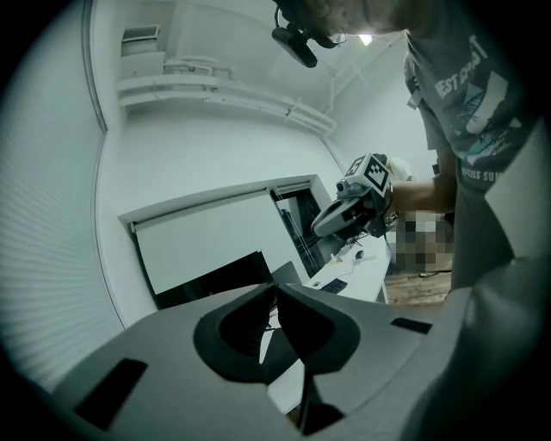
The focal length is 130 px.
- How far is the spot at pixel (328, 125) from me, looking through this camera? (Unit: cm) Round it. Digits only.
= 227
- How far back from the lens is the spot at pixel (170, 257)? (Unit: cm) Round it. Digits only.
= 78
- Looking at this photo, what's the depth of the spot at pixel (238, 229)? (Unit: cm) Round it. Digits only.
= 111
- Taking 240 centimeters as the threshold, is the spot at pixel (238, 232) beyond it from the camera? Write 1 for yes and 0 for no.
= 0
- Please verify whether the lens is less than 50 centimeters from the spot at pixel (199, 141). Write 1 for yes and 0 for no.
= 0
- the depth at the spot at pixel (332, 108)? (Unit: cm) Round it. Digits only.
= 224
